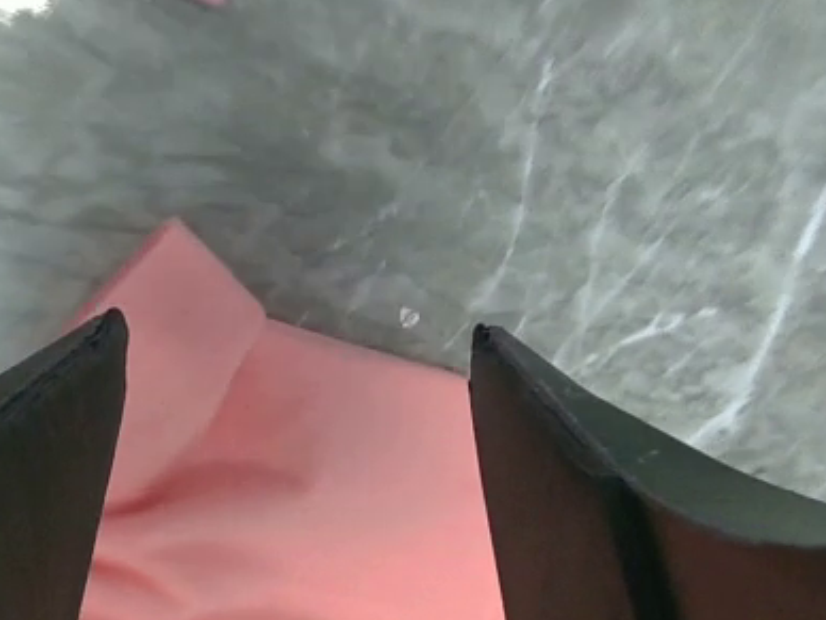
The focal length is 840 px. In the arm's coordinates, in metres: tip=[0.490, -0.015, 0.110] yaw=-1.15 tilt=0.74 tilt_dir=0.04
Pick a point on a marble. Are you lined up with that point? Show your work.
Marble: at (612, 47)
Where the gripper would land if lowered straight down: (202, 234)
Offset right in the image: about 0.134 m
Offset up in the image: about 0.055 m
Image right, in the arm's axes = (cos(yaw), sin(yaw)) = (cos(-1.15), sin(-1.15)) = (0.408, -0.913)
Image up, in the arm's axes = (-sin(yaw), cos(yaw)) = (0.913, 0.408)
Move = offset right * image right + offset up * image up = 0.134 * (0.408, -0.913) + 0.055 * (0.913, 0.408) = (0.105, -0.100) m
Goal = tip + move = (0.490, -0.015) + (0.105, -0.100) = (0.595, -0.115) m
Length of the move = sqrt(0.105^2 + (-0.100)^2) = 0.145 m
Lined up (within 0.02 m)? 0.145 >= 0.02, so no
